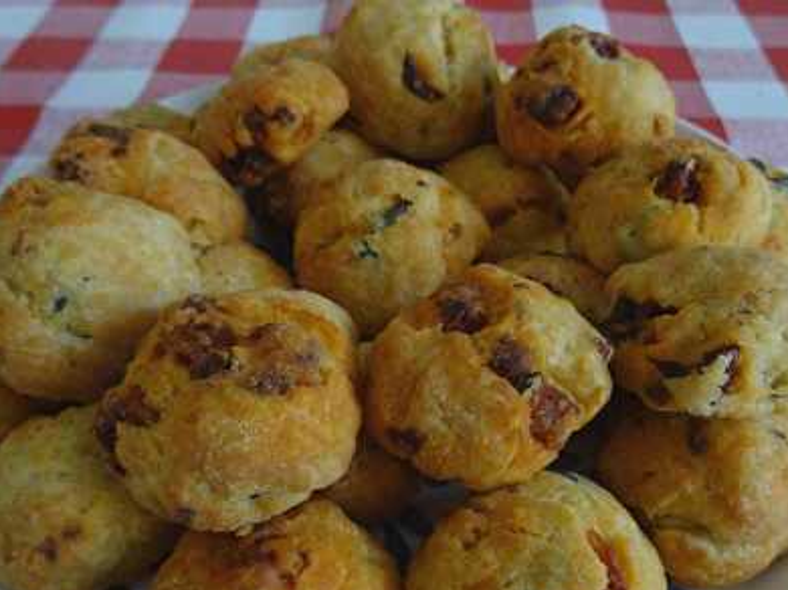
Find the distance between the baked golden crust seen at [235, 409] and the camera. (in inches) 10.9 inches
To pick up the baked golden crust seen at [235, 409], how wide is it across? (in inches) 2.1 inches
